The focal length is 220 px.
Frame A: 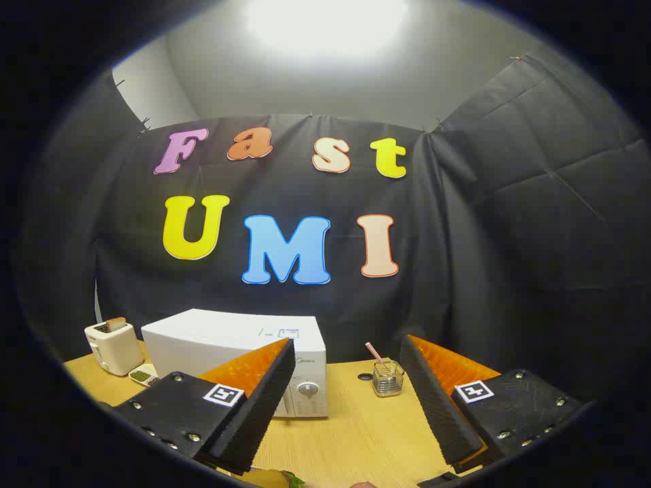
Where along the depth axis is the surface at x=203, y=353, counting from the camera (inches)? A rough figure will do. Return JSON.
{"estimate_in": 13}
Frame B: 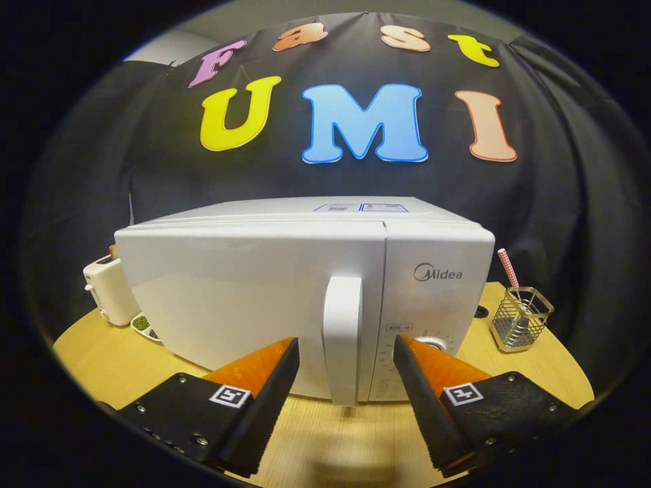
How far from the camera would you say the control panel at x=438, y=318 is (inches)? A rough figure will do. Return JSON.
{"estimate_in": 5}
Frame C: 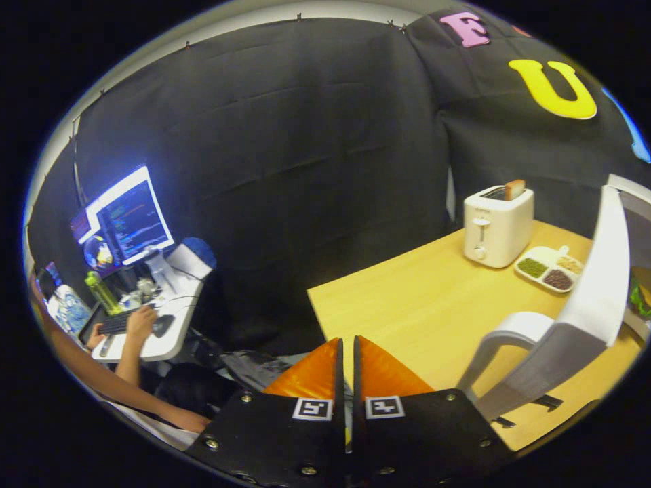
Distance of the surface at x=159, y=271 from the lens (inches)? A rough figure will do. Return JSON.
{"estimate_in": 24}
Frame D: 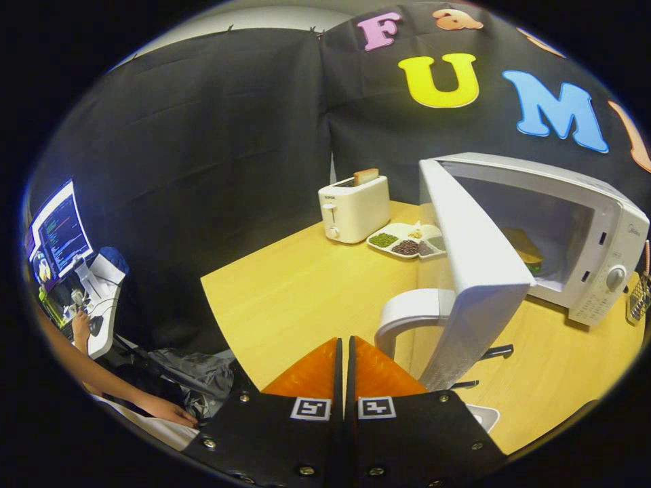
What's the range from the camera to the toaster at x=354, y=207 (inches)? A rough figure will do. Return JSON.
{"estimate_in": 22}
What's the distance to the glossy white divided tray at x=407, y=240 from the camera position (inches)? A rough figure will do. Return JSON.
{"estimate_in": 21}
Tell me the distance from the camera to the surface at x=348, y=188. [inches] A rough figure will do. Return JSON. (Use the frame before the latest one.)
{"estimate_in": 31}
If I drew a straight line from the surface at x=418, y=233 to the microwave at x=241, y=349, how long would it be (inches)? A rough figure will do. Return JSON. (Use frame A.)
{"estimate_in": 33}
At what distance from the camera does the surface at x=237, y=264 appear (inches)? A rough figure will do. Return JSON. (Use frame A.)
{"estimate_in": 33}
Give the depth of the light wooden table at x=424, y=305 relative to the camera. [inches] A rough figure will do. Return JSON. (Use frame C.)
{"estimate_in": 15}
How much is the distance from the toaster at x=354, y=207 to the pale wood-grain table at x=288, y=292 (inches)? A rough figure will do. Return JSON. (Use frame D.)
{"estimate_in": 11}
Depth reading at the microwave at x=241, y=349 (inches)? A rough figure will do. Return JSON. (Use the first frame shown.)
{"estimate_in": 13}
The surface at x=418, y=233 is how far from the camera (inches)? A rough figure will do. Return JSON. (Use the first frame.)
{"estimate_in": 36}
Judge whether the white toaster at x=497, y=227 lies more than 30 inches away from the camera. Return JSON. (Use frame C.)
{"estimate": false}
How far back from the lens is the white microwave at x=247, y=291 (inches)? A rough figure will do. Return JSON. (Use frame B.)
{"estimate_in": 6}
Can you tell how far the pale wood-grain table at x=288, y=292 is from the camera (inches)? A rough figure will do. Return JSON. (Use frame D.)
{"estimate_in": 18}
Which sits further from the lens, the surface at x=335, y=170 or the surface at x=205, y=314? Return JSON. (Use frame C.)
{"estimate": "surface at x=205, y=314"}
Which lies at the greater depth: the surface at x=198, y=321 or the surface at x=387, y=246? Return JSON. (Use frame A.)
{"estimate": "surface at x=387, y=246"}
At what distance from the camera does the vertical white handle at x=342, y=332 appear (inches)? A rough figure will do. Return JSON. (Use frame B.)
{"estimate_in": 4}
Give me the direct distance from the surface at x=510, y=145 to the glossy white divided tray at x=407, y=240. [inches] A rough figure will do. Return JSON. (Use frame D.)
{"estimate_in": 21}
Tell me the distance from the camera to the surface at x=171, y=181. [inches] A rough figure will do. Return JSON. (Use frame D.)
{"estimate_in": 27}
